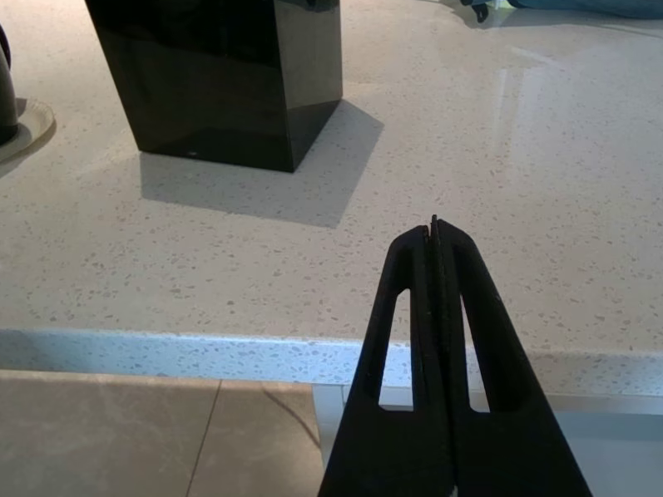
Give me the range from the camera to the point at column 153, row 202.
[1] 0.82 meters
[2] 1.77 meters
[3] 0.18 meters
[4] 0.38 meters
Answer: [4]
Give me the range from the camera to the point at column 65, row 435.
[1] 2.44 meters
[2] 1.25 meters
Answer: [2]
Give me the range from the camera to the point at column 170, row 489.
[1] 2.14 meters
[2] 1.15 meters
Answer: [2]
